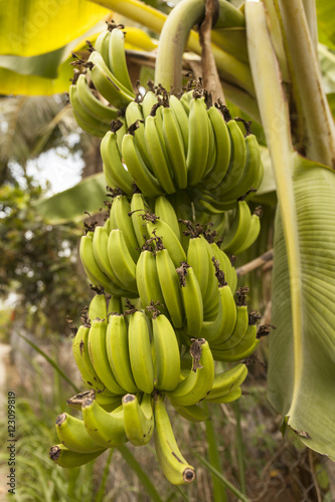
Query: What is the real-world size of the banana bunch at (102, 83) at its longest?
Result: ~228 mm.
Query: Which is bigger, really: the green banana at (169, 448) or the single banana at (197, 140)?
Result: The single banana.
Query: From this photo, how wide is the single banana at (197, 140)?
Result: ~36 mm.
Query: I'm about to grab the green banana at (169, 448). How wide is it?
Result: ~32 mm.
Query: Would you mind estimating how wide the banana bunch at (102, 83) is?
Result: ~121 mm.
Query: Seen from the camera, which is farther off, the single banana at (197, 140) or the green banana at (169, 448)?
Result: The single banana.
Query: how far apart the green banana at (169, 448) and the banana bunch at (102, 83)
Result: ~654 mm.
